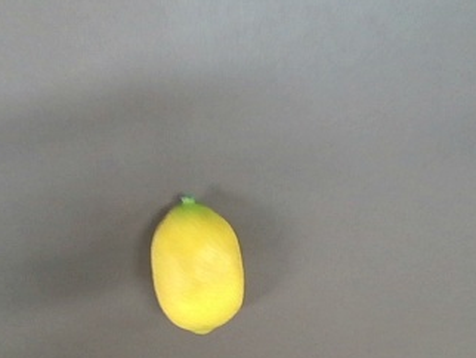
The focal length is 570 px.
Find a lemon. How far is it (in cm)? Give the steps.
Location: (197, 250)
Edges: (188, 196), (205, 333)
Size in pixels = √((205 − 188)² + (333 − 196)²) = 138 px
True size ≈ 9.1 cm
Depth = focal length × true size ÷ size in pixels = 570 × 9.1 ÷ 138 = 37.6 cm
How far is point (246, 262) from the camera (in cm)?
41.9
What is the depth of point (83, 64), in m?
0.384
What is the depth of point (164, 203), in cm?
40.8
